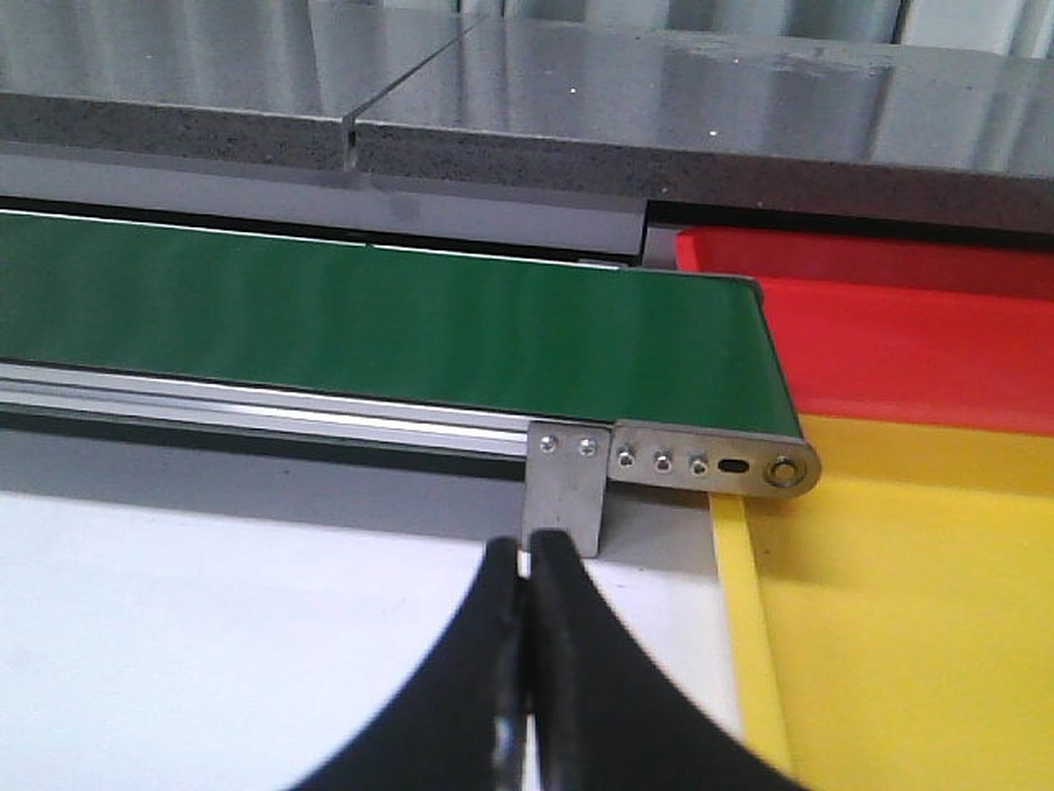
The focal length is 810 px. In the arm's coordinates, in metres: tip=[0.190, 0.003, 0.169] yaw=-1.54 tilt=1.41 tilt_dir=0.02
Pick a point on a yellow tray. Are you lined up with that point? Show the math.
Yellow tray: at (891, 592)
Where the gripper would land if lowered straight down: below the picture
Offset right in the picture ≈ 0.153 m
Offset up in the picture ≈ 0.167 m
Picture right, in the arm's axes = (cos(yaw), sin(yaw)) = (cos(-1.54), sin(-1.54)) = (0.031, -1.000)
Picture up, in the arm's axes = (-sin(yaw), cos(yaw)) = (1.000, 0.031)
Move = offset right × picture right + offset up × picture up = 0.153 × (0.031, -1.000) + 0.167 × (1.000, 0.031) = (0.172, -0.148) m
New position = tip + move = (0.190, 0.003) + (0.172, -0.148) = (0.362, -0.145) m
Length of the move = √(0.172² + (-0.148)²) = 0.227 m
Lined up (within 0.02 m)? 0.227 ≥ 0.02, so no
